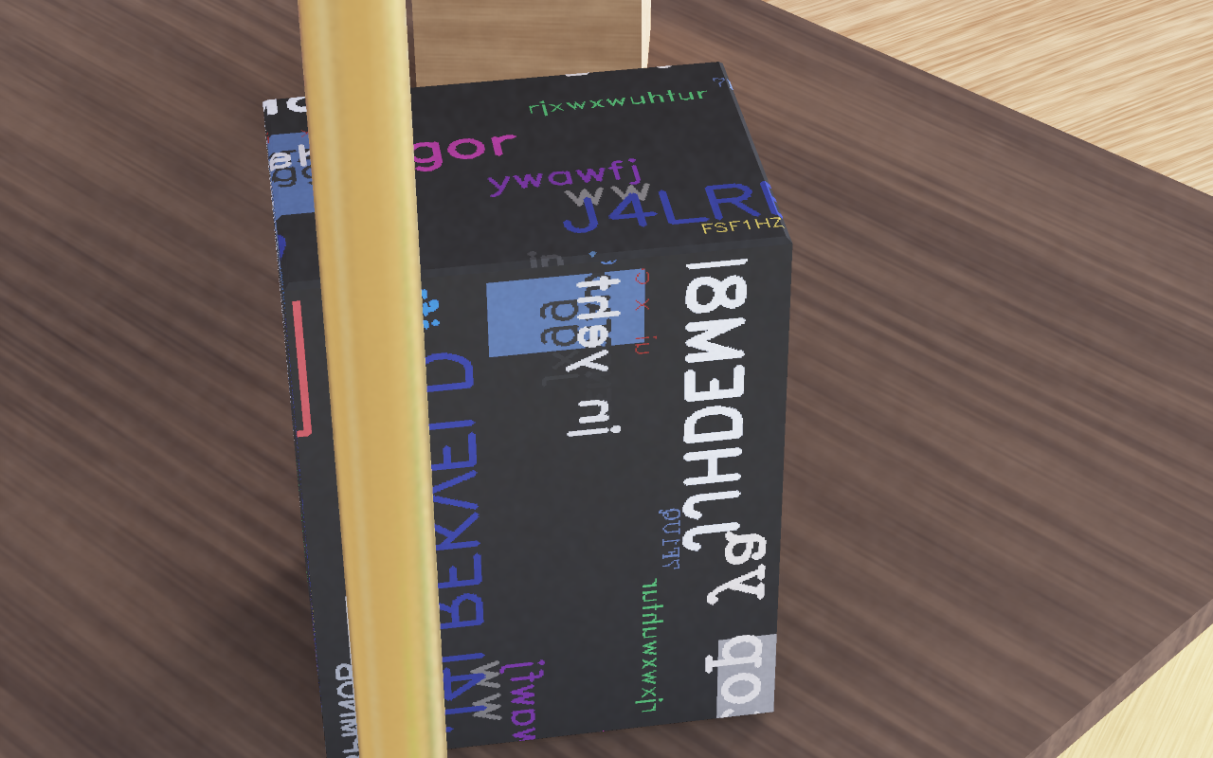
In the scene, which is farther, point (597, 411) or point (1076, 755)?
point (1076, 755)

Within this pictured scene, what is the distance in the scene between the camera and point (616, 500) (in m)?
0.397

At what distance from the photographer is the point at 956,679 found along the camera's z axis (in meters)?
0.434

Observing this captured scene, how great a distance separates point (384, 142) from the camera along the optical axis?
246mm

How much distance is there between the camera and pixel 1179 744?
983mm

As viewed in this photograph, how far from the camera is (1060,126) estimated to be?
2578 millimetres

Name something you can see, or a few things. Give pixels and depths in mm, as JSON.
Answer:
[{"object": "box", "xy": [572, 401], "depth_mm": 385}]

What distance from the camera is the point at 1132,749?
0.981 meters

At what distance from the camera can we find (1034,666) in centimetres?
43.6

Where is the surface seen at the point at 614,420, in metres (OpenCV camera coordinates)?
(0.001, 0.006, 0.389)

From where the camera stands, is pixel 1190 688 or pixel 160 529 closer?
pixel 160 529

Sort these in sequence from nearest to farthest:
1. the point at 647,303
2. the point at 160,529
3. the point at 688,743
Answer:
the point at 647,303 < the point at 688,743 < the point at 160,529

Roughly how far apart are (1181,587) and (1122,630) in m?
0.015

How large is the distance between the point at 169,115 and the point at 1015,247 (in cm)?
17.9

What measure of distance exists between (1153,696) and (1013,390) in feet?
1.756

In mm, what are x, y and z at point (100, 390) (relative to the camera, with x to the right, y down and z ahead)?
(-92, 2, 497)

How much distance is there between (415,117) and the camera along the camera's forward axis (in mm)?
402
